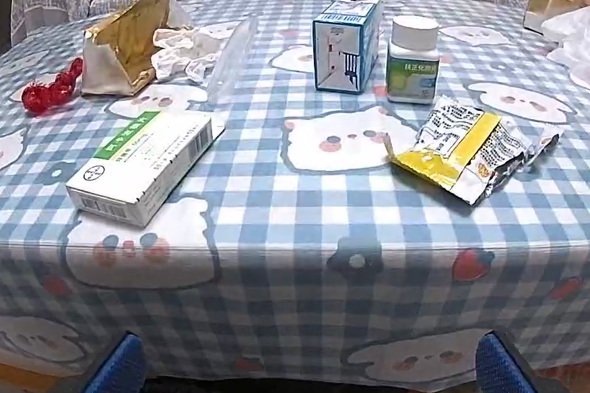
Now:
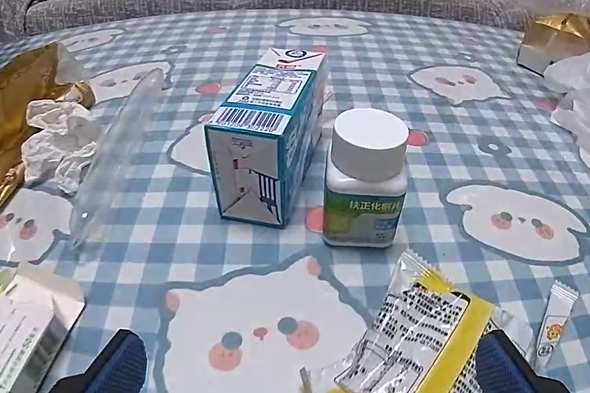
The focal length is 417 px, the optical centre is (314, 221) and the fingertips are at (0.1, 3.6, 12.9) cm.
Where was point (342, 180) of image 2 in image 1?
[400, 51]
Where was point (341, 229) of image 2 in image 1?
[399, 86]
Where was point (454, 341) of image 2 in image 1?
[478, 126]
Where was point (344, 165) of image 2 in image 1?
[401, 42]
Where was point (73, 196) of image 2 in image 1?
[200, 84]
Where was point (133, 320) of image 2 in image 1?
[262, 134]
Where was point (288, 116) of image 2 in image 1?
[364, 18]
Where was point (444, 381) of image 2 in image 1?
[474, 144]
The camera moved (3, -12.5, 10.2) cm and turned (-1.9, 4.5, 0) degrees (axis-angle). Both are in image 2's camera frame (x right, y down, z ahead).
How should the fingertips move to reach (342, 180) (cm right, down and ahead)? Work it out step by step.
Match in image 1: (400, 51)
Lens distortion: too large to triangulate
Estimated depth ~ 20.0 cm
Right of the camera = (x - centre x) * depth / focal length = (342 - 314) * 20.0 / 417 = 1.3 cm
Down from the camera = (y - centre y) * depth / focal length = (180 - 221) * 20.0 / 417 = -2.0 cm
Offset = (right, down, depth) - fingertips = (1.3, -2.0, 20.0) - (0.1, 3.6, 12.9) = (1.2, -5.6, 7.1) cm
If I closed now, would that point be between the fingertips? no
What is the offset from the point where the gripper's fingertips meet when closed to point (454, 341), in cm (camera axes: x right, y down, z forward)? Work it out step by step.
Match in image 1: (478, 126)
Lens distortion: too large to triangulate
Estimated depth ~ 16.7 cm
Right of the camera ~ 6.0 cm
Down from the camera ~ 5.2 cm
Offset = (right, down, depth) - fingertips = (6.0, 5.2, 16.7) - (0.1, 3.6, 12.9) = (5.9, 1.6, 3.8) cm
If I closed now, would that point be between the fingertips? no
